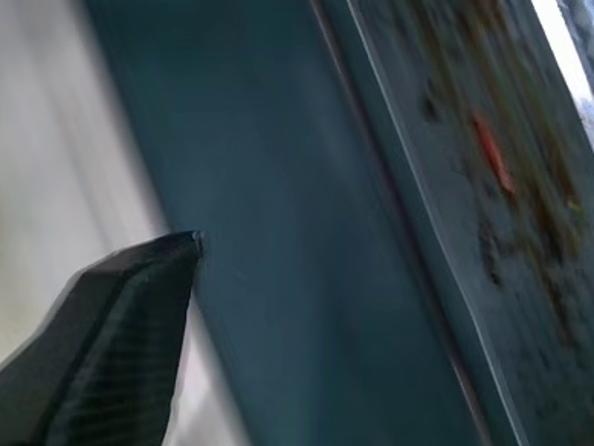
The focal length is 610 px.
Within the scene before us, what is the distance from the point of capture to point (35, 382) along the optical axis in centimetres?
6.6

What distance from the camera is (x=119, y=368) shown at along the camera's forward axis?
0.071 meters

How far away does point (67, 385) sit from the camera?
6.5cm

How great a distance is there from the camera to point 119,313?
0.072 metres

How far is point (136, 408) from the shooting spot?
7.5 centimetres

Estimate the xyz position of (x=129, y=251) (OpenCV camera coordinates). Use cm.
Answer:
(-2.4, 0.4, 9.1)

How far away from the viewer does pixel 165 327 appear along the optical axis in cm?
8.4

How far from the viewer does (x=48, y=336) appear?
0.071 meters

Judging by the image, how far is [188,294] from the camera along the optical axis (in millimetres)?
95

